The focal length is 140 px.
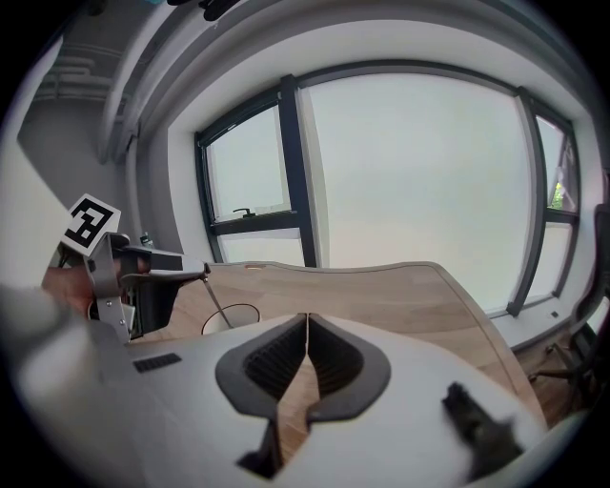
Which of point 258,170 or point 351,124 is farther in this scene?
point 258,170

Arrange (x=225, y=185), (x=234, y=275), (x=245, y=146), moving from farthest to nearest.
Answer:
1. (x=225, y=185)
2. (x=245, y=146)
3. (x=234, y=275)

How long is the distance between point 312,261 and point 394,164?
0.708m

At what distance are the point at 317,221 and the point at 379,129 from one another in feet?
2.053

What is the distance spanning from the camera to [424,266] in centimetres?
38.7

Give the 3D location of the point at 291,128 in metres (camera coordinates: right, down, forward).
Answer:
(-0.093, -0.628, 0.662)

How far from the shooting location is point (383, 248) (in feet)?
2.560

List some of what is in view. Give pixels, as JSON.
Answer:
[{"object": "spoon", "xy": [212, 297]}, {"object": "cup", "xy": [233, 317]}]

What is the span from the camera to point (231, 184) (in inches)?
39.78

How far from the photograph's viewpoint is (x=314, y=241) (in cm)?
81.0

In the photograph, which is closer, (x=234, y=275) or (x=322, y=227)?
(x=234, y=275)

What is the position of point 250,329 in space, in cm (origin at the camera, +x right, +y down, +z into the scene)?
(-3.7, 5.6, 8.1)

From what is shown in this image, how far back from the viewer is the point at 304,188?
73.9 centimetres

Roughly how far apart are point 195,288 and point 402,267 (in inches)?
28.43

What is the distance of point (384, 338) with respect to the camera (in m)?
0.069

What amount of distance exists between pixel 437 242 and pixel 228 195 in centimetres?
148.3

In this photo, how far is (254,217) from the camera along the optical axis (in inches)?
38.01

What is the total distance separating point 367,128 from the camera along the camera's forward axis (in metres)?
0.625
